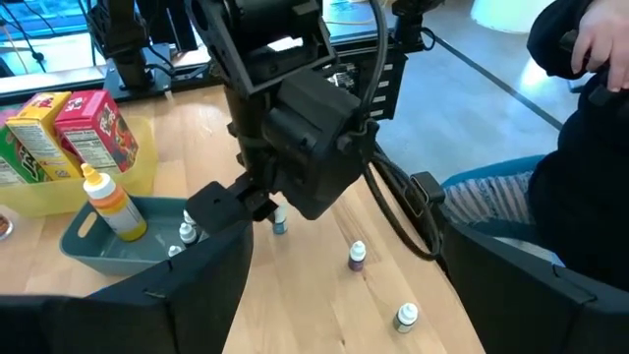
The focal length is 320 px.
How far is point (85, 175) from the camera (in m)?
0.336
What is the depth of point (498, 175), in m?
0.802
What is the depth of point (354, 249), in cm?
36.1
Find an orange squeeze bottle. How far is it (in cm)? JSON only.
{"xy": [109, 205], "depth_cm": 35.9}
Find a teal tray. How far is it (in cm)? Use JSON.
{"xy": [85, 241], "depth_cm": 37.0}
